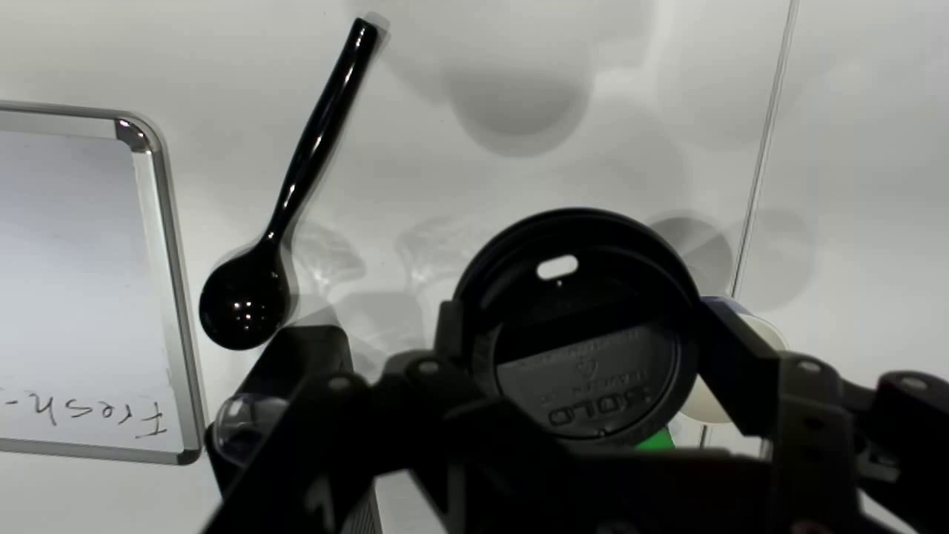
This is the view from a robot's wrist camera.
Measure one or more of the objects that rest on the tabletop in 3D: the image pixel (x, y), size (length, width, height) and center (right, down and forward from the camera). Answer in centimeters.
black plastic spoon: [244, 301], [23.8, 5.4, 2.5], [-12.2, -4.6, 35.9] cm

